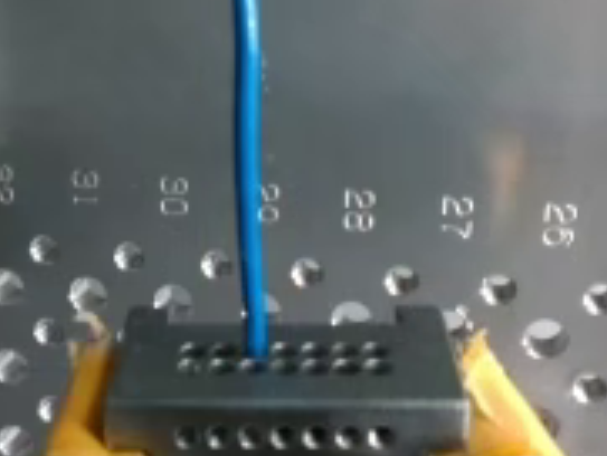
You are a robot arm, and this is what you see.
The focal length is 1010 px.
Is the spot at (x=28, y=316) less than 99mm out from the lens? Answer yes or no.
No
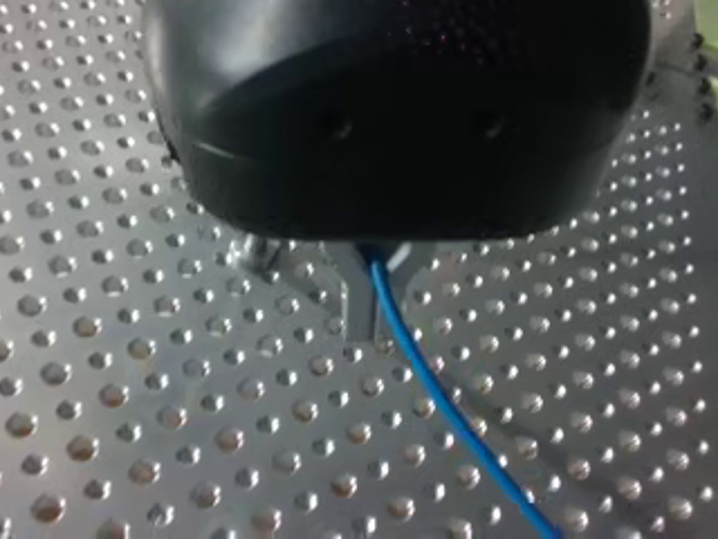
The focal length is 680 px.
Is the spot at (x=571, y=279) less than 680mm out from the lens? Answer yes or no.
Yes
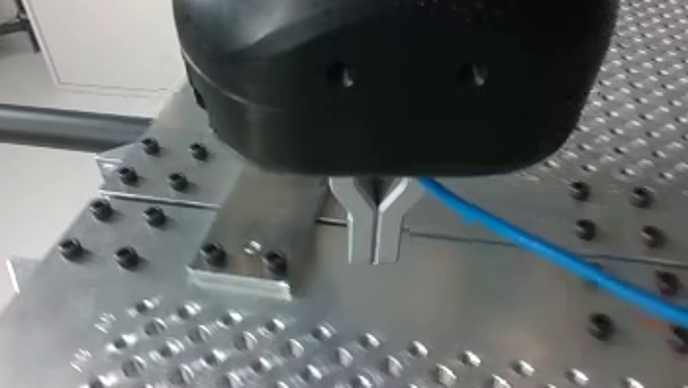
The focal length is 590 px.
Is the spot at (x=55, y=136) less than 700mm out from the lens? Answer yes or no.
Yes
